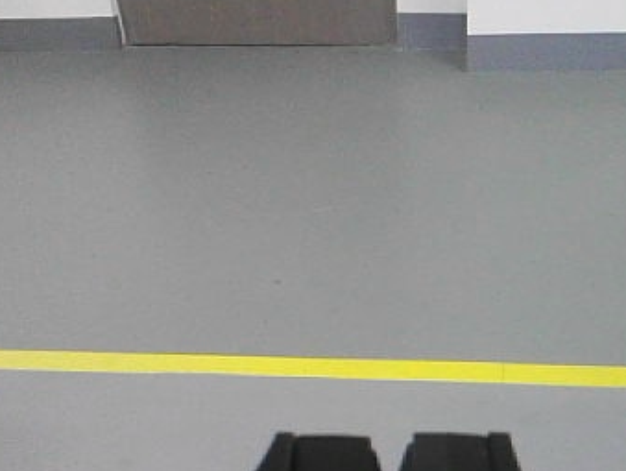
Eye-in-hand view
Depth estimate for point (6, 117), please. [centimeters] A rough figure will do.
271 centimeters.
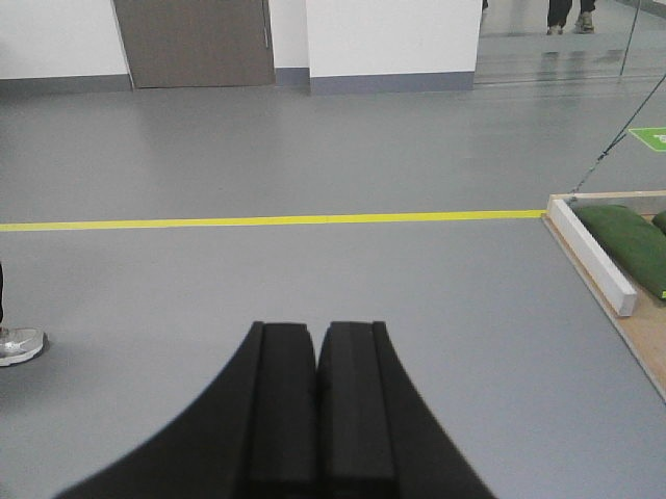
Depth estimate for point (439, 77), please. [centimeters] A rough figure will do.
300 centimeters.
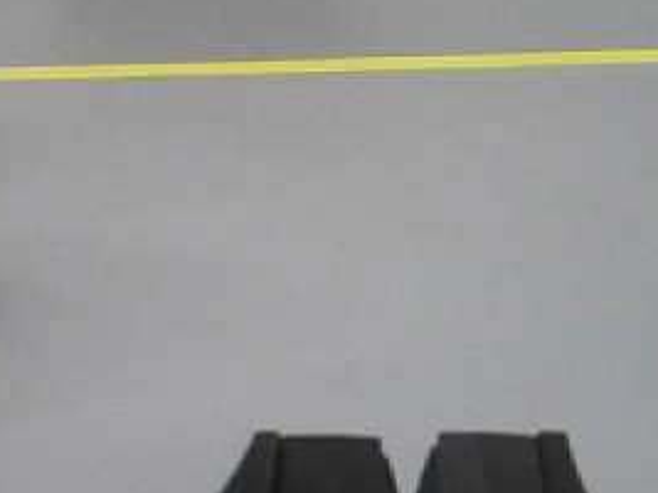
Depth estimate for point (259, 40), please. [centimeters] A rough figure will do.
241 centimeters.
